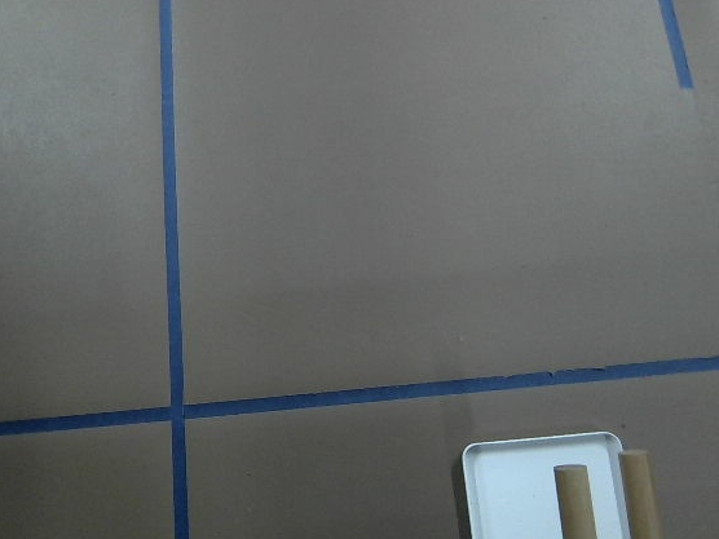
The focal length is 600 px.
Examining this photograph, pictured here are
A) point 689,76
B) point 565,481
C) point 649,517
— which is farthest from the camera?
point 689,76

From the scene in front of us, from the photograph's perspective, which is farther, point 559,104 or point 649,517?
point 559,104

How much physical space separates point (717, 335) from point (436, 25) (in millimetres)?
313

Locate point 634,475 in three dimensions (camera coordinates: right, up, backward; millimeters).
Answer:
(139, -104, -305)

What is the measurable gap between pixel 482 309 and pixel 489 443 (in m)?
0.09

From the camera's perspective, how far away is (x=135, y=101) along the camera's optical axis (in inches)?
19.03

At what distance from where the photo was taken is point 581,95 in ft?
1.53

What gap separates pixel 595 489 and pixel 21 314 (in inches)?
17.01

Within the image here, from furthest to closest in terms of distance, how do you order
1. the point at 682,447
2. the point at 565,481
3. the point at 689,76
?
the point at 689,76 > the point at 682,447 > the point at 565,481

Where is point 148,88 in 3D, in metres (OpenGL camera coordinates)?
(-0.171, 0.147, -0.485)

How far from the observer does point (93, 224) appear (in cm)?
46.3

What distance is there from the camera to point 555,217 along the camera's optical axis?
448mm

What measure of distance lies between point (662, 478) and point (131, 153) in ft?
1.49

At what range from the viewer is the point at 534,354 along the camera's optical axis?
428 millimetres

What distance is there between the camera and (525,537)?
1.317 ft

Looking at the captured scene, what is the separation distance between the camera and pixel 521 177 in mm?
455

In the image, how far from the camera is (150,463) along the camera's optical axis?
1.385ft

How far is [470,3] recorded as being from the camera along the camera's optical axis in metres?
0.49

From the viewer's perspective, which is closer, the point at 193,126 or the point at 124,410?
the point at 124,410

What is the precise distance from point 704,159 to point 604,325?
148mm

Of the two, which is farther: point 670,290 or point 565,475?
point 670,290

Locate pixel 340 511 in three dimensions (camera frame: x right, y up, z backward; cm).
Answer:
(-1.3, -16.6, -41.1)

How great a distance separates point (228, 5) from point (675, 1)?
35.9cm
